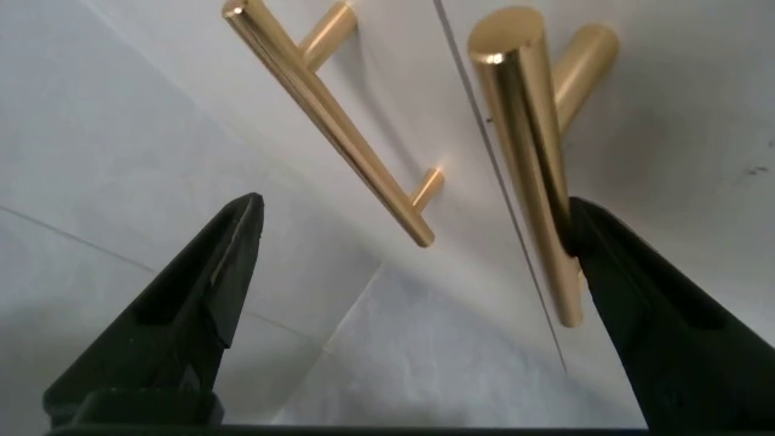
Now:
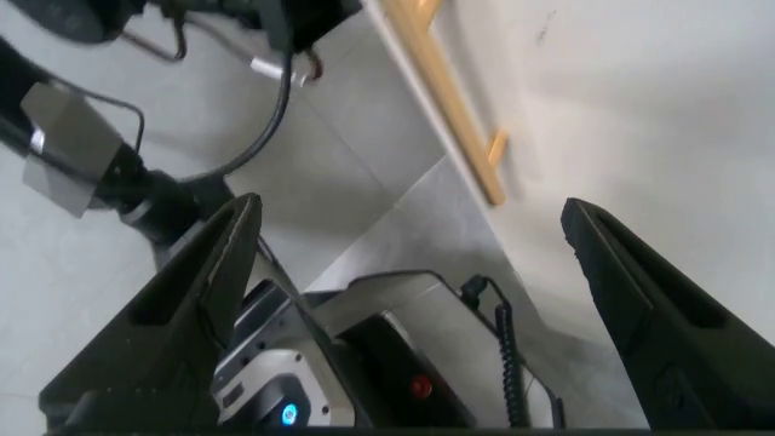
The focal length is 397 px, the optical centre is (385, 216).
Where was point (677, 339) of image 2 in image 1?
on the gripper
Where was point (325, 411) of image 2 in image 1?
out of view
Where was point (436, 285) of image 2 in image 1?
out of view
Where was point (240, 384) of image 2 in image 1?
out of view
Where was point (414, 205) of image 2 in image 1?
[347, 347]
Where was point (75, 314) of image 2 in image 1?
out of view
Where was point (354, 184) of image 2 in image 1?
[270, 348]
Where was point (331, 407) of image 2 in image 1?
out of view
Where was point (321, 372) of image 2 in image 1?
out of view
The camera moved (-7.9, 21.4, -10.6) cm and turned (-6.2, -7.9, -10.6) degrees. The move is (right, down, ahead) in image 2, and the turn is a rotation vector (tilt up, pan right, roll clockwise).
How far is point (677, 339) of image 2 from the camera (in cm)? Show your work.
Match in image 1: it moves with the camera, so can't triangulate
Estimated depth ≈ 7.5 cm
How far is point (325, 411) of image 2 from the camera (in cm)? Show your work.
Match in image 1: out of view, so can't triangulate
Estimated depth ≈ 34.8 cm
